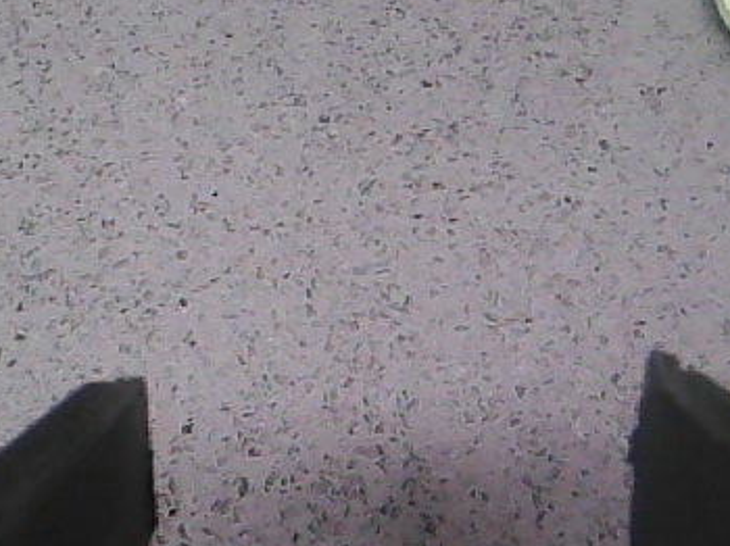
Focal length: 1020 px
Report the depth value at the point at x=186, y=267. Measure in cm. Leave out the unit. 26.7
From the camera, how far is the point at x=301, y=424? Measure in cm. Leave out the unit. 24.9
How far is the point at x=414, y=288 from me, looking through this camera? Measure in cm. Leave out the unit. 26.3
How far is the point at x=259, y=384 from me, looking through this camera? Measure in cm. Leave out the unit. 25.4
